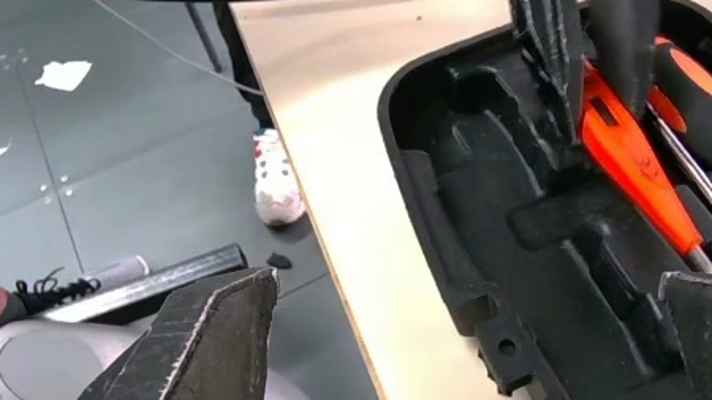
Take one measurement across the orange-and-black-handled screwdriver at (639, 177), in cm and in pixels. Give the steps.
True size ≈ 1.4 cm
Edges: (622, 190), (658, 164)
Apparent size = √((658 - 622)² + (190 - 164)²) = 44 px
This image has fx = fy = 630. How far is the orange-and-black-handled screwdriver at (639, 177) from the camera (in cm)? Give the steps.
Depth = focal length × true size / apparent size = 630 × 1.4 / 44 = 20.0 cm
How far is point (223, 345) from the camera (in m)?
0.076
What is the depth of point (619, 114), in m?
0.215
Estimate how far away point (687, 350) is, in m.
0.097
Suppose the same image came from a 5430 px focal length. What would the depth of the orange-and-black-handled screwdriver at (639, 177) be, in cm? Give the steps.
Depth = focal length × true size / apparent size = 5430 × 1.4 / 44 = 172.8 cm
